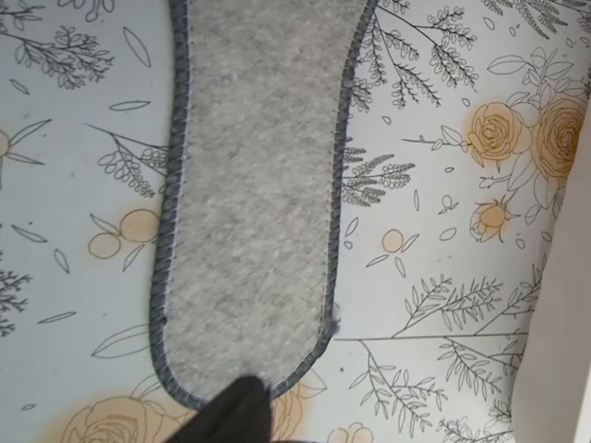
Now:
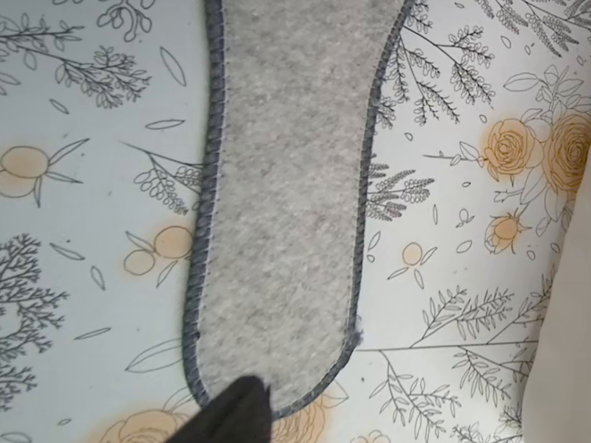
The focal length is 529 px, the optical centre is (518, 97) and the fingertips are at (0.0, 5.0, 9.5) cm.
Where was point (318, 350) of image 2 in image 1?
[292, 338]
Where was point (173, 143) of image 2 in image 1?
[138, 125]
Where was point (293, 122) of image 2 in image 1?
[261, 103]
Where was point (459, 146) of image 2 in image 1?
[440, 130]
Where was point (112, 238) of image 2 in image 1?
[76, 220]
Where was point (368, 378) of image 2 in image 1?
[347, 368]
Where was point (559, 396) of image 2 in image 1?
[545, 390]
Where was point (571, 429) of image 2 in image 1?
[555, 424]
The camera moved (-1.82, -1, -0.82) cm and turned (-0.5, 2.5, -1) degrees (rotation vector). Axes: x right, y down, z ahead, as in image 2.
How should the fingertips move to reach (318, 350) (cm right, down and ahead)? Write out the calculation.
Same point in image 1: (292, 338)
Lens distortion: small
With the camera's turn undone = (292, 338) rotated by (0.5, -2.5, 1) degrees = (261, 333)
Shift in x = 261 - 318 = -57 px
Pixels from centre = 261 - 518 = -257 px
Depth = (focal length * move right - pixels from centre * move ahead) / shift = (529 * (-1.82) - (-257) * (-0.82)) / (-57) = (-962.78 - 210.74) / (-57) = -1173.52 / (-57) = 20.6 cm
Right of the camera: about -7.8 cm
Down from the camera: about 9.2 cm
Offset = (right, down, depth) - fingertips = (-7.8, 9.2, 20.6) - (0.0, 5.0, 9.5) = (-7.8, 4.2, 11.1) cm
Between the fingers? no
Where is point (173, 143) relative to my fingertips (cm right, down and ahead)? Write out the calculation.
Same point in image 1: (138, 125)
Lens distortion: small
With the camera's turn undone = (138, 125) rotated by (0.5, -2.5, 1) degrees = (102, 114)
Shift in x = 102 - 173 = -71 px
Pixels from centre = 102 - 518 = -416 px
Depth = (focal length * move right - pixels from centre * move ahead) / shift = (529 * (-1.82) - (-416) * (-0.82)) / (-71) = (-962.78 - 341.12) / (-71) = -1303.9 / (-71) = 18.4 cm
Right of the camera = (x - centre x) * depth / focal length = (173 - 518) * 18.4 / 529 = -12.0 cm
Down from the camera = (y - centre y) * depth / focal length = (143 - 97) * 18.4 / 529 = 1.6 cm
Offset = (right, down, depth) - fingertips = (-12.0, 1.6, 18.4) - (0.0, 5.0, 9.5) = (-12.0, -3.4, 8.9) cm
Between the fingers? no
